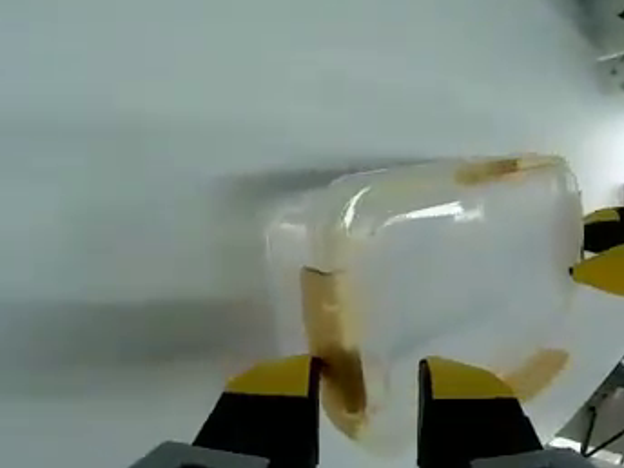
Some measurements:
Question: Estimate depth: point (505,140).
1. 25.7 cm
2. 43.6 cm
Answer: 1.

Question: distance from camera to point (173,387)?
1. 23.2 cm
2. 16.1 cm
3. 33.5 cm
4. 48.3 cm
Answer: 2.

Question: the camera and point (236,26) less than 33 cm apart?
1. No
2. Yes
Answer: 2.

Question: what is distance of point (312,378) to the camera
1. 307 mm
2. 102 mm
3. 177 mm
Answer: 2.

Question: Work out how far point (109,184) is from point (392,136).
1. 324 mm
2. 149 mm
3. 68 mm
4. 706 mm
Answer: 2.

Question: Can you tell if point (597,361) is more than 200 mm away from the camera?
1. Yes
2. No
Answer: 1.

